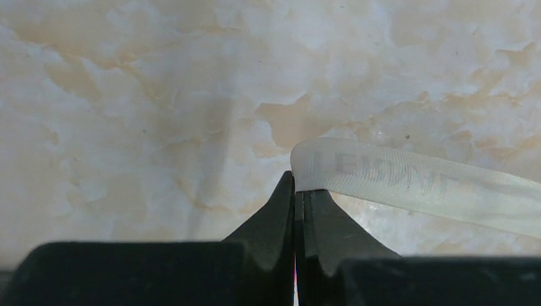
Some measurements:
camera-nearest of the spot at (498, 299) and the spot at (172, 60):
The spot at (498, 299).
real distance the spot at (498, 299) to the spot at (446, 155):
21.7 cm.
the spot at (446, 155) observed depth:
22.9 cm.
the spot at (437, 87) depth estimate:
22.3 cm.
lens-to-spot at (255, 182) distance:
21.6 cm.
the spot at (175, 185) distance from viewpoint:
21.1 cm.
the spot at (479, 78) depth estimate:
22.5 cm.
